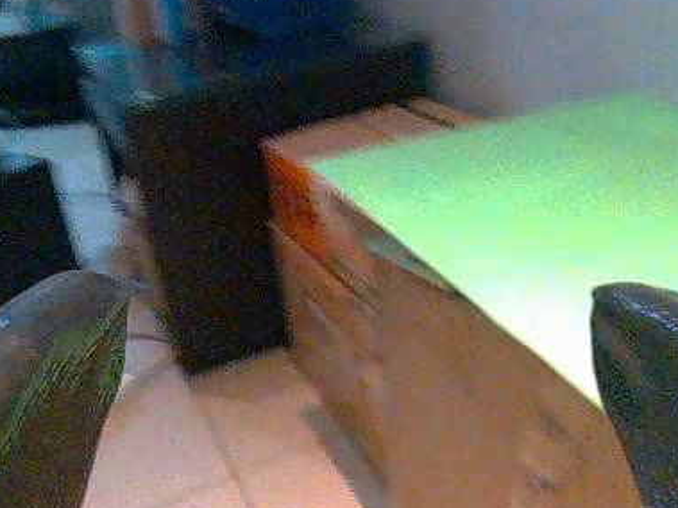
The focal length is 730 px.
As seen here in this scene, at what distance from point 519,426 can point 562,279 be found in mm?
122

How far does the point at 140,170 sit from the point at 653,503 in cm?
104.5

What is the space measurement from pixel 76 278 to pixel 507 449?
0.552 meters

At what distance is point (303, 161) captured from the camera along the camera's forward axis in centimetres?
102.3

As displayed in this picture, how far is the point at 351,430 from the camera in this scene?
1.133 m

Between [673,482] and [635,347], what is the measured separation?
17 mm

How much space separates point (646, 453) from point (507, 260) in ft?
1.585

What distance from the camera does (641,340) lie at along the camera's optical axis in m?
0.092

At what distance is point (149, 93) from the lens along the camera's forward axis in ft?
3.477

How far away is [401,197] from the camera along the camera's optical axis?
671 millimetres

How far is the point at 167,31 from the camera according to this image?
1.334 m

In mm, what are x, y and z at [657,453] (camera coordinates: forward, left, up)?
(87, -37, -23)

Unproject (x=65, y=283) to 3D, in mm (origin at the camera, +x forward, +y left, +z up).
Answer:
(92, 35, -4)

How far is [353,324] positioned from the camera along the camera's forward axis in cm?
98.5

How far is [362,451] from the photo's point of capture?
3.683 feet

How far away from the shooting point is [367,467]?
110.3 cm

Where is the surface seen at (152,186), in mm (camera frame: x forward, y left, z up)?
(1090, 281, 101)
